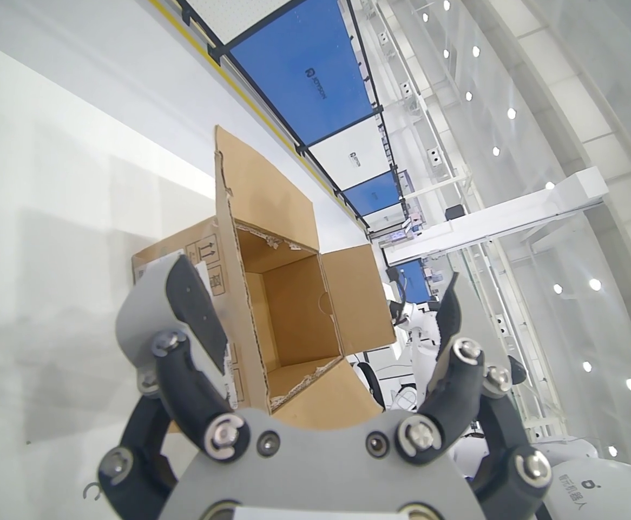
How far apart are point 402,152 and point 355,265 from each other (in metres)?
6.327

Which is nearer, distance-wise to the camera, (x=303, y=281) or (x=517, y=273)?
(x=303, y=281)

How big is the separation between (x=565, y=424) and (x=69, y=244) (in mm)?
8269

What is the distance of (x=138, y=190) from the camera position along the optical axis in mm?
401

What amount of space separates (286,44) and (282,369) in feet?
8.390

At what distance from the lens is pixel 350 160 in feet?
12.135

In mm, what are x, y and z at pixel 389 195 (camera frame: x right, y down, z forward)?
(1376, -1195, 4780)

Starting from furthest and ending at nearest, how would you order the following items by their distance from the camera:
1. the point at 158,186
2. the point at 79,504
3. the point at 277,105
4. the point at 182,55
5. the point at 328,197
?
1. the point at 328,197
2. the point at 277,105
3. the point at 182,55
4. the point at 158,186
5. the point at 79,504

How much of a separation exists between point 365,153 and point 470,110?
4.368m

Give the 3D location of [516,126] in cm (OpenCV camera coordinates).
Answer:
(396.3, -264.9, 479.5)

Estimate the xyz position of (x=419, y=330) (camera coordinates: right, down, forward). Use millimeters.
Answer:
(276, 187, 677)

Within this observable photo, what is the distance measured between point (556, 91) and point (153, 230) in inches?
241.25

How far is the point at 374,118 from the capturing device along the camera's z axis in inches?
118.36

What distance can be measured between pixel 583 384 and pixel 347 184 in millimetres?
6515

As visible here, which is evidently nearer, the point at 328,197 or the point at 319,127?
the point at 319,127

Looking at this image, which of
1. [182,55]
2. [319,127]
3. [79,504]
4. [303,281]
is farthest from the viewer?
[319,127]

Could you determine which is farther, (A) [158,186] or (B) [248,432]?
(A) [158,186]

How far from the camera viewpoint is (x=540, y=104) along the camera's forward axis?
4171mm

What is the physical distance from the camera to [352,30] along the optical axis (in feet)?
6.772

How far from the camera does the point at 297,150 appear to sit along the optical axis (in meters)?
3.305

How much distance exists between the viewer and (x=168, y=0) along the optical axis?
1.701 meters

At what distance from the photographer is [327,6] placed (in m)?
1.860

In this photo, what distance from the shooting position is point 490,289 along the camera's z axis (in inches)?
252.18
